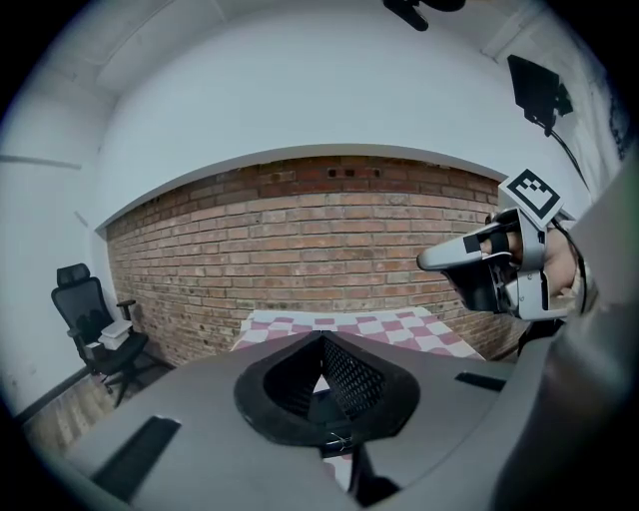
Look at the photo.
> What is the depth value of the table at pixel column 398, row 329?
About 49.9 cm.
> Camera distance of the point at column 453, row 205?
About 57.8 cm.
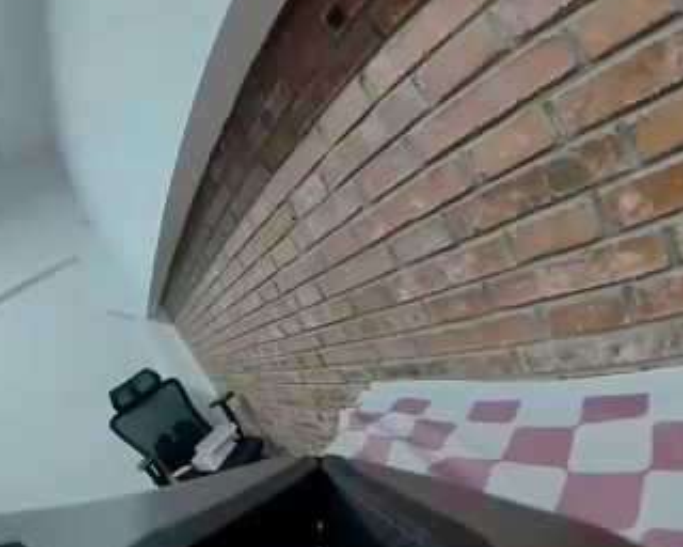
> What is the depth value of the point at column 611, row 400?
About 31.9 cm.
> Camera distance of the point at column 513, row 219?
About 38.8 cm.
